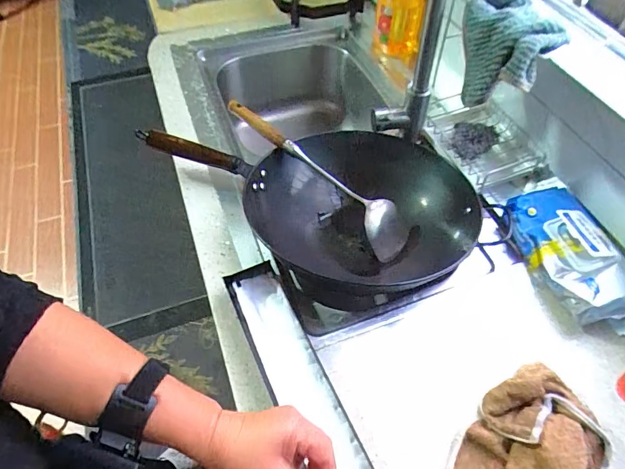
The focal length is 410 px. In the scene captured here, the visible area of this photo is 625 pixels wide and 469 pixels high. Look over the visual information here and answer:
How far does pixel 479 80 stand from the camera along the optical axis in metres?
0.558

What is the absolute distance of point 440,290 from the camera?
606 mm

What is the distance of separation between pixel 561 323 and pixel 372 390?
28.8 cm

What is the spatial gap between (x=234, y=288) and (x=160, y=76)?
2.219 feet

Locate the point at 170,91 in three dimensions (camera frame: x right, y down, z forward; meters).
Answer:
(-0.324, -0.327, 0.957)

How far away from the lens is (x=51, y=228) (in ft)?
6.226

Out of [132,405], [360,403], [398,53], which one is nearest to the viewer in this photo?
[132,405]

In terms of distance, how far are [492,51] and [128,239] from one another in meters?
1.618

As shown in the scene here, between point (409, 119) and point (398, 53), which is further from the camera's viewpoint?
point (398, 53)

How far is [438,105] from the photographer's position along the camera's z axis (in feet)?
2.620

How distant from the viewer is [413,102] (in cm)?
72.1

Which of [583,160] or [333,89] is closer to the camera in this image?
[583,160]

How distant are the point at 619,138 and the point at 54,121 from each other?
8.919 ft

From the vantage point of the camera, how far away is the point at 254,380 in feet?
1.731

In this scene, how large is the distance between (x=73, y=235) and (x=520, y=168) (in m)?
1.833

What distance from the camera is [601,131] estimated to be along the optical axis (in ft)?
1.930

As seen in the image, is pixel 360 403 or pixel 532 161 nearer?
pixel 360 403

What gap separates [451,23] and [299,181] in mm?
341

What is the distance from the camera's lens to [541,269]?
0.594 m

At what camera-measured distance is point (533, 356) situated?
1.901 ft

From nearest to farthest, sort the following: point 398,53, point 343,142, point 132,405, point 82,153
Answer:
point 132,405
point 343,142
point 398,53
point 82,153

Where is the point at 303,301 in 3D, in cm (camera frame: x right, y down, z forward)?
(-1.4, 10.0, 62.1)

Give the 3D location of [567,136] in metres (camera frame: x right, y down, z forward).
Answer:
(0.400, -0.154, 0.637)
